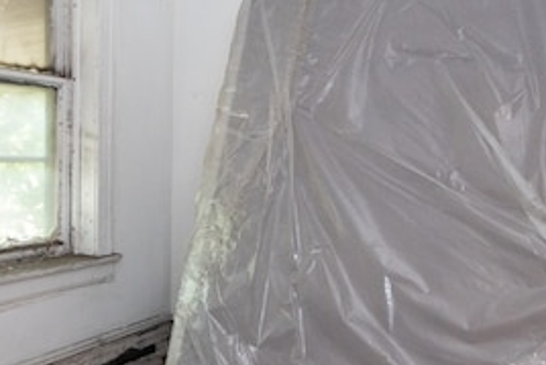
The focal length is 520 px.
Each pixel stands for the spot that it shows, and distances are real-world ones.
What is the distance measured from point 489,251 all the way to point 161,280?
4.95 ft

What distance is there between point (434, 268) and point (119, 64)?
1.46 m

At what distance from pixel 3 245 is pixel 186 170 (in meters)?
0.85

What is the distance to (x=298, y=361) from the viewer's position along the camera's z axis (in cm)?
148

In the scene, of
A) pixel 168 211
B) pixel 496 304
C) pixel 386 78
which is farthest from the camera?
pixel 168 211

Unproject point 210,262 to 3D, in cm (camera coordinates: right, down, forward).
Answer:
(-21, 25, 167)

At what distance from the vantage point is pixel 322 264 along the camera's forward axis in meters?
1.51

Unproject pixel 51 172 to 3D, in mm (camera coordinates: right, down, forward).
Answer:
(-909, -43, 2070)

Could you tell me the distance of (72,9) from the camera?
6.72 ft

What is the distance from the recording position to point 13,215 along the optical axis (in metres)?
1.92

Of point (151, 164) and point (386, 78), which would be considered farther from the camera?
point (151, 164)

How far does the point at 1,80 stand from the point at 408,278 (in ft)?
5.11

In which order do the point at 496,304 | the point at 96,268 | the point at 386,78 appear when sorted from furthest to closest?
the point at 96,268 > the point at 386,78 > the point at 496,304

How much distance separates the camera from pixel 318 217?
1.55m

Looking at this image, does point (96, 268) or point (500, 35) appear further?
point (96, 268)

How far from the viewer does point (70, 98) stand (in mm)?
2065

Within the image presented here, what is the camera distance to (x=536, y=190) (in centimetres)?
133

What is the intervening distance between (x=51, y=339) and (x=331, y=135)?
4.16 ft

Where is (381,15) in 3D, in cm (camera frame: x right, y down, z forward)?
(33, -52, 162)

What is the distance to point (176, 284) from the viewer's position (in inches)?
95.6

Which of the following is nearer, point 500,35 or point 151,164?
point 500,35

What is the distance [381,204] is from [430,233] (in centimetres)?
15

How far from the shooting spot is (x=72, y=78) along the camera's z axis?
206 centimetres
